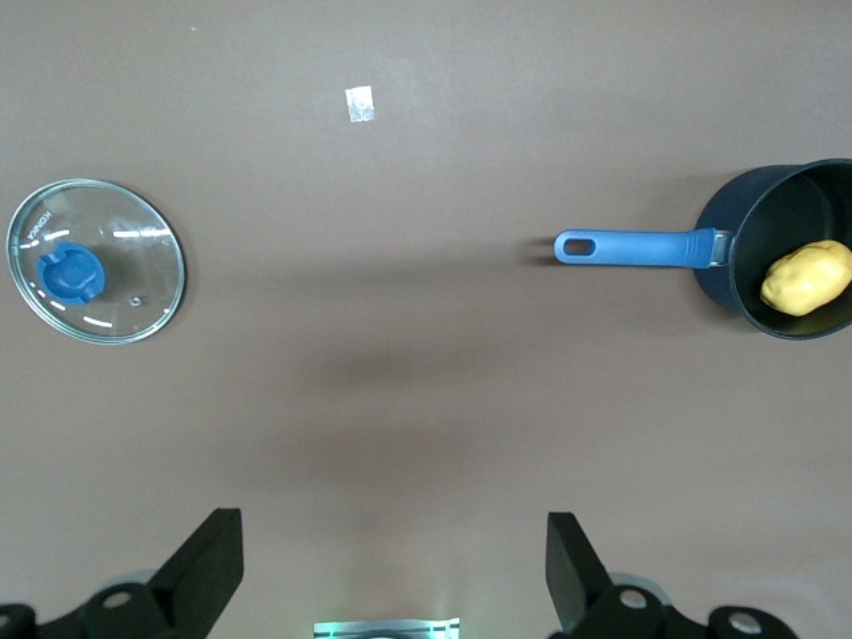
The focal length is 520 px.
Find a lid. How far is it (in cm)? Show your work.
Pixel: (96, 258)
Edge pixels: (9, 232), (182, 290)
Apparent size = sqrt((182 - 9)**2 + (290 - 232)**2) = 182 px
Actual size ~ 17.7 cm
Distance from the camera = focal length * actual size / apparent size = 520 * 17.7 / 182 = 50.6 cm
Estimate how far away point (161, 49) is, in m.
0.48
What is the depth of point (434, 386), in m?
0.59
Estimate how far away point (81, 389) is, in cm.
57.7
